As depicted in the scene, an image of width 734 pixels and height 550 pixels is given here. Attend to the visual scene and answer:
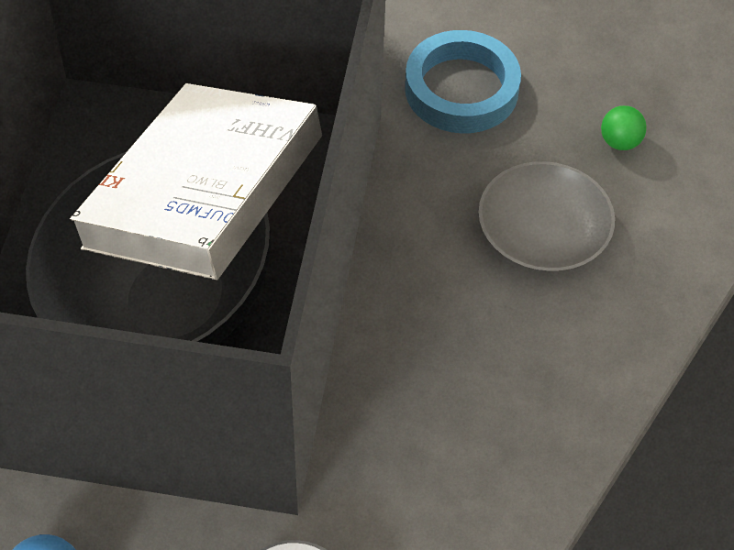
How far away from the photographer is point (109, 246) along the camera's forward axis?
1.074 m

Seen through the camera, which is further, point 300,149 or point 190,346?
point 300,149

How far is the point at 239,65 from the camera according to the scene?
50.38 inches

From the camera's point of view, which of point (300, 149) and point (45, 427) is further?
point (300, 149)

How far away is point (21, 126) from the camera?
48.37 inches

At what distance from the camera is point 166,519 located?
42.94 inches

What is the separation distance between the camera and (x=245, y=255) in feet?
3.854

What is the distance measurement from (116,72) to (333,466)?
1.428ft

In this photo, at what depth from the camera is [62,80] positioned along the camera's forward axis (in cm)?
132.3

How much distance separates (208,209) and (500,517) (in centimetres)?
31.9

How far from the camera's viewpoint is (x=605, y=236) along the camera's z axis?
1.224 m

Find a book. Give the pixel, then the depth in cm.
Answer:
[198, 180], 108.2 cm

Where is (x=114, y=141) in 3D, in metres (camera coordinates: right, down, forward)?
(-0.225, -0.119, 1.292)

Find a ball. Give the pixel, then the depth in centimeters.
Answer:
(623, 127), 127.0 centimeters

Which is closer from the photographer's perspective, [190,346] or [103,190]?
[190,346]

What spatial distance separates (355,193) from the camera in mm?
1179

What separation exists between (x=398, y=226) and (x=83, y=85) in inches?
12.86

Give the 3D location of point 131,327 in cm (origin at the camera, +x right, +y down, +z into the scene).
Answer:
(-19.1, 4.3, 117.6)

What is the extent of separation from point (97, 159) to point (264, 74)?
0.165 m
